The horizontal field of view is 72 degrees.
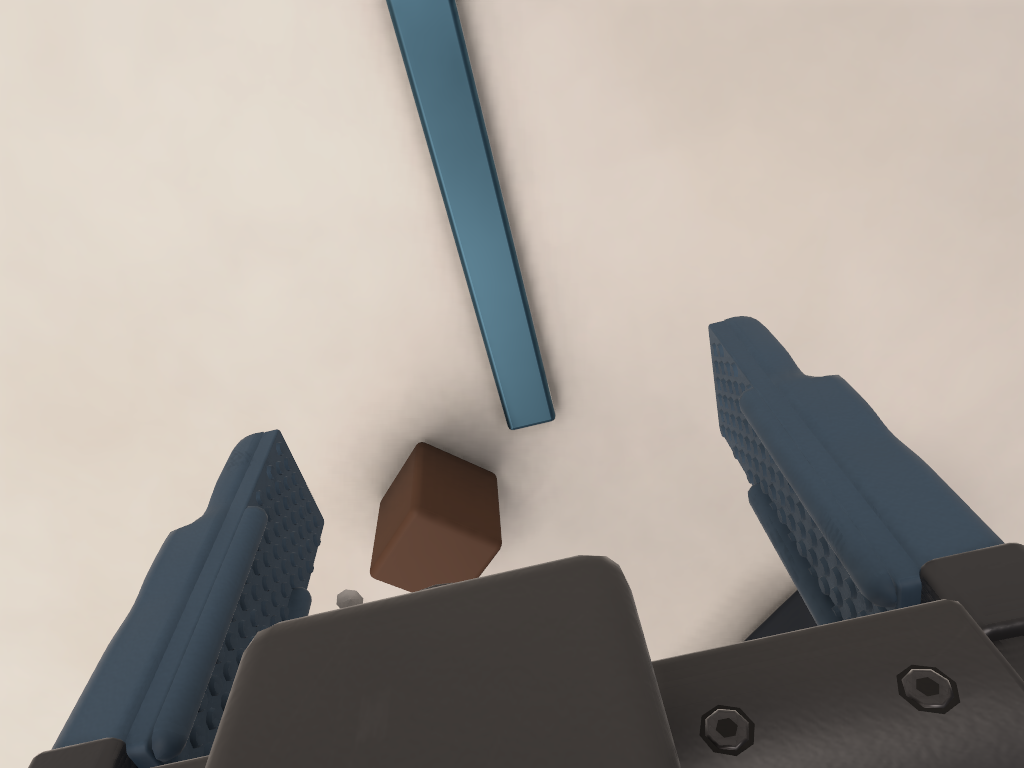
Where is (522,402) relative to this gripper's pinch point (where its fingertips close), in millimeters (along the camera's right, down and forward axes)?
(7, -1, 199)

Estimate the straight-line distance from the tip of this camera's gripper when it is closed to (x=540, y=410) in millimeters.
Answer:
203

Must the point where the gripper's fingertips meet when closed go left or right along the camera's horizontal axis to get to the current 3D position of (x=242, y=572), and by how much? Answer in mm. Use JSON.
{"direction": "left", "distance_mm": 44}

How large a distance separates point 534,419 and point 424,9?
193 millimetres

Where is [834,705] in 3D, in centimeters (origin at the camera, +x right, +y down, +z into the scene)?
(2.9, 2.9, 6.2)

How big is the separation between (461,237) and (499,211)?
2.1 centimetres

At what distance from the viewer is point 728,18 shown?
0.29m

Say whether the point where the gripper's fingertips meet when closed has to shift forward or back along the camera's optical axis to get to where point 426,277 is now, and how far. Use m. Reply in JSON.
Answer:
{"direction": "forward", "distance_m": 0.174}

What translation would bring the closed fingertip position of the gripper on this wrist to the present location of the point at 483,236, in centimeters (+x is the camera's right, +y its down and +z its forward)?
(-1.1, -7.6, 15.5)

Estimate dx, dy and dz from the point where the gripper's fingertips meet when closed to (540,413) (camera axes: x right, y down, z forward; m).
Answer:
(0.016, 0.005, 0.203)

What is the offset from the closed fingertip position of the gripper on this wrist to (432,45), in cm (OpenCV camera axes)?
(-2.9, -14.3, 11.6)

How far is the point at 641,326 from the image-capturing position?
352 mm

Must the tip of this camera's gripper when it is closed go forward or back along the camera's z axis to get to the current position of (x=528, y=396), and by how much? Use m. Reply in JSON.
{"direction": "forward", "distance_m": 0.198}

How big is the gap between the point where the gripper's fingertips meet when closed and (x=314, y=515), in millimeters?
48

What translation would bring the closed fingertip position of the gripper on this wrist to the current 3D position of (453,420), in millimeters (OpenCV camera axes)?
(-29, 9, 214)

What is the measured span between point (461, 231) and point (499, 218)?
18 mm

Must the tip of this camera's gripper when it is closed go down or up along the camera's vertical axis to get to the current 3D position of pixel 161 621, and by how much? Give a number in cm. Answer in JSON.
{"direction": "down", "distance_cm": 2.6}

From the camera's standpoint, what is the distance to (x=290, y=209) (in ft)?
1.02

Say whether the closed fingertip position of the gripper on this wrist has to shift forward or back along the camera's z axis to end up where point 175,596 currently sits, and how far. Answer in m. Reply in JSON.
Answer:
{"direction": "back", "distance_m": 0.046}

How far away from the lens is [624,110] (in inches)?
11.83
